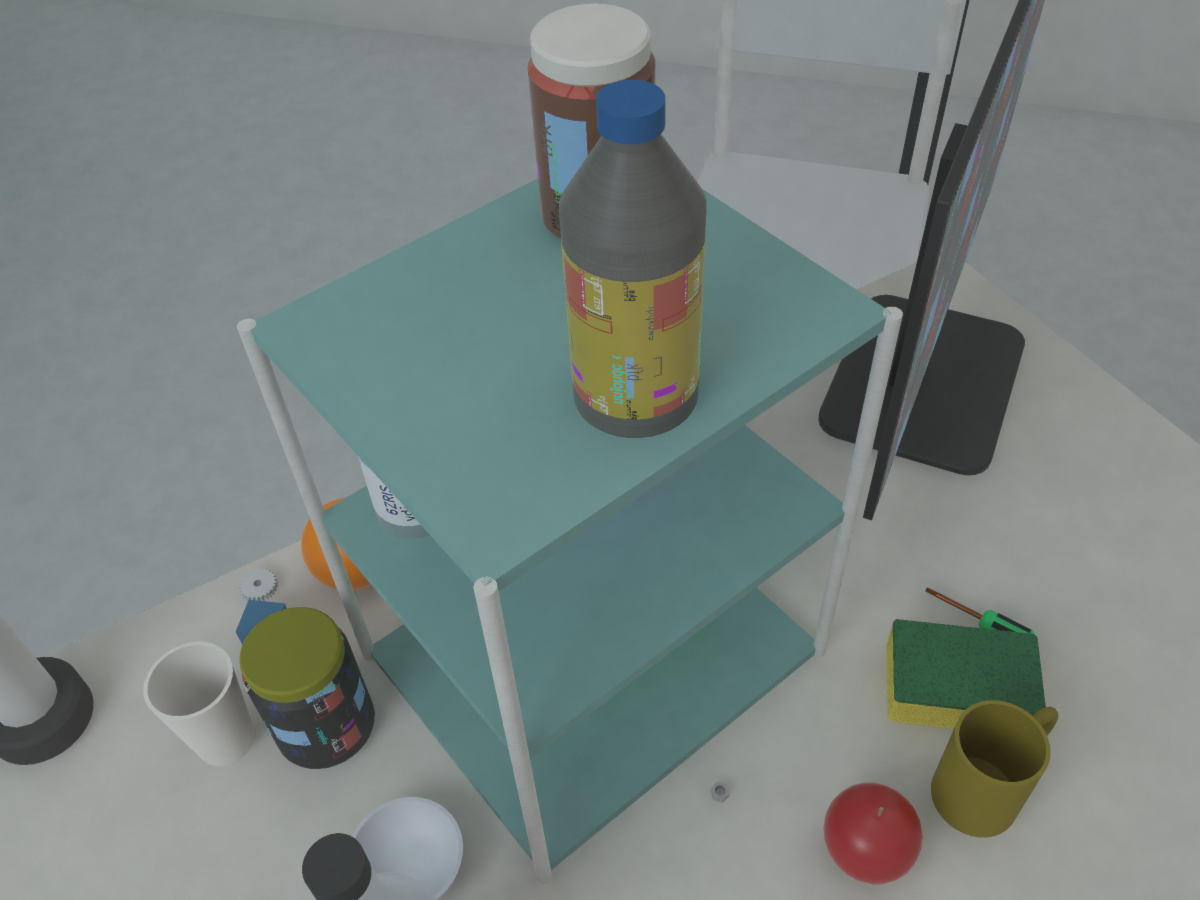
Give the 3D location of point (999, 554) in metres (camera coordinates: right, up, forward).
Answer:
(0.359, -0.094, 0.996)

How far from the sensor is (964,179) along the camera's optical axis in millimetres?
735

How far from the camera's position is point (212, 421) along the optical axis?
2.413 m

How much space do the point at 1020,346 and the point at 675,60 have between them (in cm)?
240.1

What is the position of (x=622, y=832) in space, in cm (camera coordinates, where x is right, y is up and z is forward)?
(1.7, -29.0, 84.2)

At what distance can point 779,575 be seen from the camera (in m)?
0.990

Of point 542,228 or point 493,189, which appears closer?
point 542,228

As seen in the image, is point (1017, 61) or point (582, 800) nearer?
point (582, 800)

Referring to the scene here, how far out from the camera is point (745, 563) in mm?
762

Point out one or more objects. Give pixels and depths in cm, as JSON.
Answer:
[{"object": "cup", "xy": [193, 690], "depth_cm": 88.0}, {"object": "bottle", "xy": [633, 270], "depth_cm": 50.6}]

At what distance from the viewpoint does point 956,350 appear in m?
1.153

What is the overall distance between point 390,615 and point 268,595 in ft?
0.374

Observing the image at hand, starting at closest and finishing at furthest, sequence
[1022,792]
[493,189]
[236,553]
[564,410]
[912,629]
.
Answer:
[564,410] < [1022,792] < [912,629] < [236,553] < [493,189]

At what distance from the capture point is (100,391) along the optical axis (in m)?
2.486

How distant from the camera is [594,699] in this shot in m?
0.698

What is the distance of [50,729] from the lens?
34.58 inches

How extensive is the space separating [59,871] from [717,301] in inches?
25.69

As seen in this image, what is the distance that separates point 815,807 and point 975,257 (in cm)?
210.8
